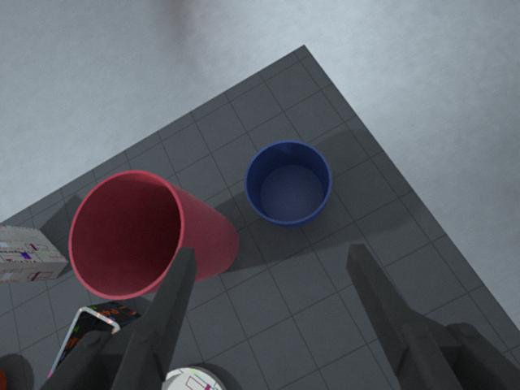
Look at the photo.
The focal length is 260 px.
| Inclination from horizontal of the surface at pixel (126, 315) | 90° |
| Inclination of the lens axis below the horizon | 72° |
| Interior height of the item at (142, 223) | 14 centimeters |
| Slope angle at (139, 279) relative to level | 89° |
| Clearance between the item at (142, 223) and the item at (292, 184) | 3 centimeters |
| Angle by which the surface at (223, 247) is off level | 88° |
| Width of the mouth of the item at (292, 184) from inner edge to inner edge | 8 centimeters |
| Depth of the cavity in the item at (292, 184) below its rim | 6 centimeters |
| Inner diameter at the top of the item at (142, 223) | 8 centimeters |
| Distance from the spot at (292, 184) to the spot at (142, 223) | 17 centimeters |
